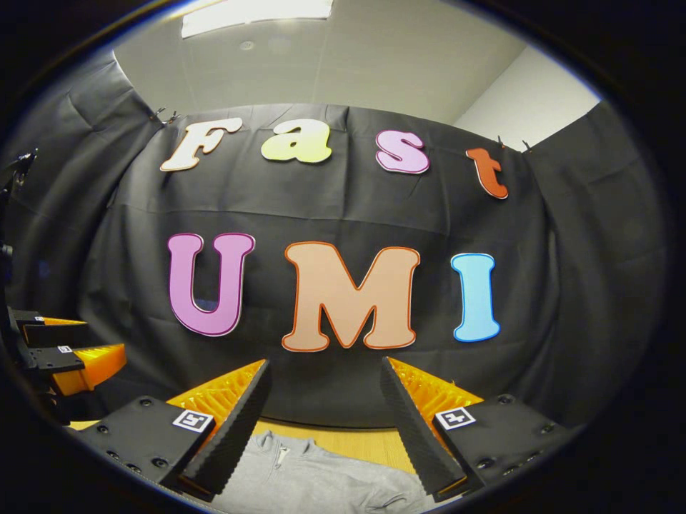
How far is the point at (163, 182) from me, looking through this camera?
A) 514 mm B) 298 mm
A)
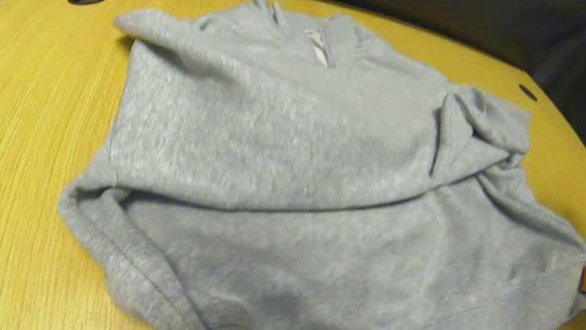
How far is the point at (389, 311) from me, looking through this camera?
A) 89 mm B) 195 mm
B)
